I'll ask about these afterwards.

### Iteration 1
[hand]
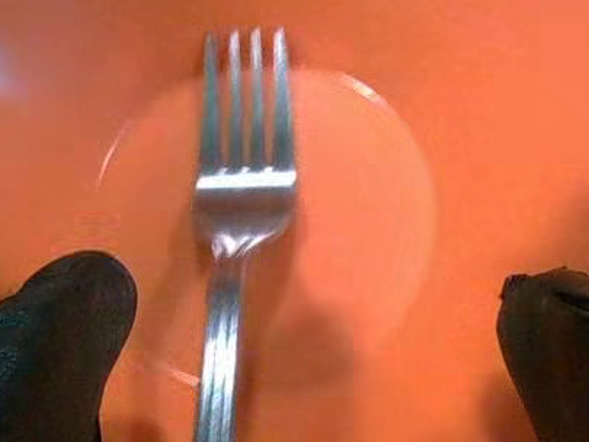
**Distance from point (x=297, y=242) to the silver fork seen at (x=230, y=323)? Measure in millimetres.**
27 mm


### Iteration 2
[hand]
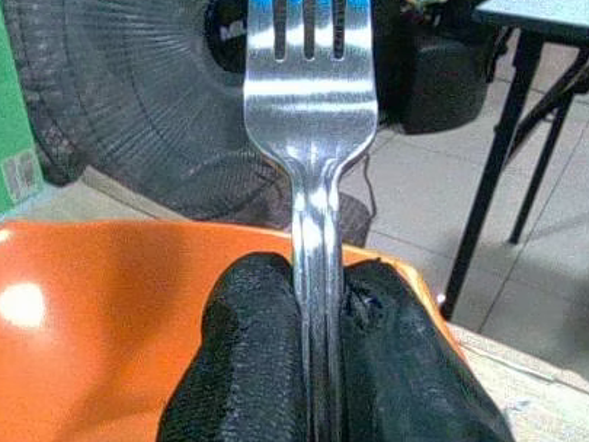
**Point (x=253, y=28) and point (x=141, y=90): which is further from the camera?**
point (x=141, y=90)

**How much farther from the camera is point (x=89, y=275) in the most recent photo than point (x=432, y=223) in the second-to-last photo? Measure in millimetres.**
75 mm

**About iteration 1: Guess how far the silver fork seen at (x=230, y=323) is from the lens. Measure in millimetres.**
129 mm

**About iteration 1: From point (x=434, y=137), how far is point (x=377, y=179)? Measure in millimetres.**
18 mm

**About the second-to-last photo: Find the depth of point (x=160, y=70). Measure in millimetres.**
157 mm

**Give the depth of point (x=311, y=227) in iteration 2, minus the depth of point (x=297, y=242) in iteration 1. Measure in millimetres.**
-43 mm

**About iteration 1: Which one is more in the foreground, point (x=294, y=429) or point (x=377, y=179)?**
point (x=294, y=429)

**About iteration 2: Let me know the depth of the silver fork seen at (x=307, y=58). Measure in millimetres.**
123 mm

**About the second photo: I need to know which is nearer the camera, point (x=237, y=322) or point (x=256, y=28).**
point (x=237, y=322)

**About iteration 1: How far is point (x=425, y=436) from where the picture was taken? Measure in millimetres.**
114 mm

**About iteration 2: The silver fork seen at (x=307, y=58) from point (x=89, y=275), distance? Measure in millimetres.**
135 mm

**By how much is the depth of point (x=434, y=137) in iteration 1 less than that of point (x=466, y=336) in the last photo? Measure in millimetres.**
107 mm

